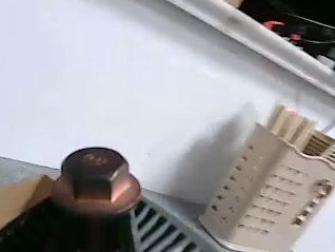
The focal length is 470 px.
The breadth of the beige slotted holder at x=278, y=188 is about 5.3 in.
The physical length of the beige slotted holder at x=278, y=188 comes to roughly 7.8 in.
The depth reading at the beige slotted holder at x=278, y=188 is 24.0 in.
